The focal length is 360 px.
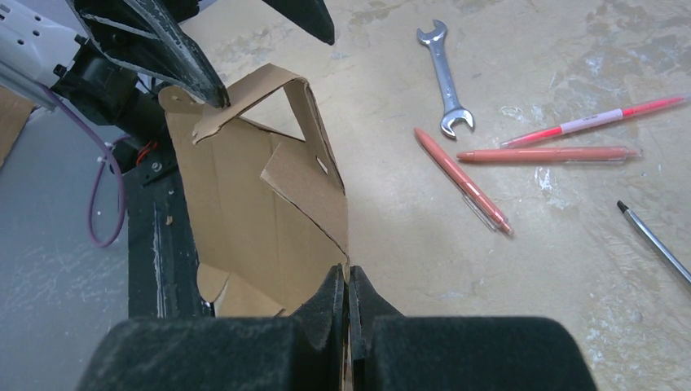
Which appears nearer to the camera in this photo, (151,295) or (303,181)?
(303,181)

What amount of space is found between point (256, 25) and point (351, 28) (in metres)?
0.19

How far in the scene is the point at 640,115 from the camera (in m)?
0.30

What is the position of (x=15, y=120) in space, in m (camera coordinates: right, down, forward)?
(-0.704, -0.166, 0.732)

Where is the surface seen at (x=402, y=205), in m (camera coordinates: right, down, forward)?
(0.050, 0.005, 0.353)

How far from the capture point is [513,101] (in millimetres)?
354

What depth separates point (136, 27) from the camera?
0.16 meters

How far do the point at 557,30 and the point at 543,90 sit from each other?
78mm

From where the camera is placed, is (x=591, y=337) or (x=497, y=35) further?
(x=497, y=35)

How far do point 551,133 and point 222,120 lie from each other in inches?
11.36

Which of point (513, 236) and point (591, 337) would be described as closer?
point (591, 337)

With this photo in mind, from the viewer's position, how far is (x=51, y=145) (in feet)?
2.18

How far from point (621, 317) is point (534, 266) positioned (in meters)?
0.07

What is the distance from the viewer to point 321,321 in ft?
0.27

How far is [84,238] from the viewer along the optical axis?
1.674 feet

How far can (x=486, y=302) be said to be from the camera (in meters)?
0.29

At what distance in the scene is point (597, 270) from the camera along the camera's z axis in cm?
27.0
